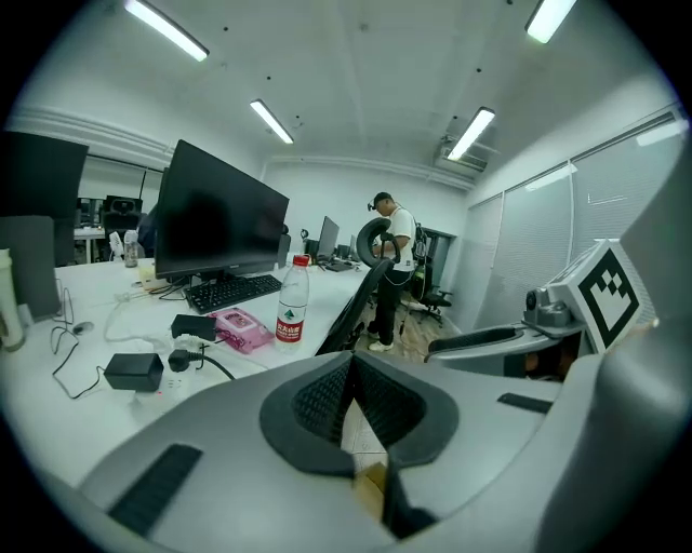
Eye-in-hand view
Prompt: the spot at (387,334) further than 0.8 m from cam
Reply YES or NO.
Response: YES

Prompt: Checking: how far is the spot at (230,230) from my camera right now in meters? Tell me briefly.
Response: Approximately 0.51 m.

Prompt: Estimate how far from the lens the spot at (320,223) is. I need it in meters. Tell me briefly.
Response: 3.51 m from the camera.

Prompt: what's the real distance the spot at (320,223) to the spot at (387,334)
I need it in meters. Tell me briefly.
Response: Around 2.76 m.

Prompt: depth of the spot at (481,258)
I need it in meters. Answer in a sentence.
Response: The camera is 2.25 m from the spot at (481,258).

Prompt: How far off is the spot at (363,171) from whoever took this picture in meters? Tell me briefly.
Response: 3.33 m from the camera.

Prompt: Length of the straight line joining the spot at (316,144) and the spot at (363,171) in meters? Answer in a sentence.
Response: That's roughly 1.36 m.

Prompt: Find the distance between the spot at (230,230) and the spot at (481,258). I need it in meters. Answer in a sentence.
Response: They're about 3.12 m apart.

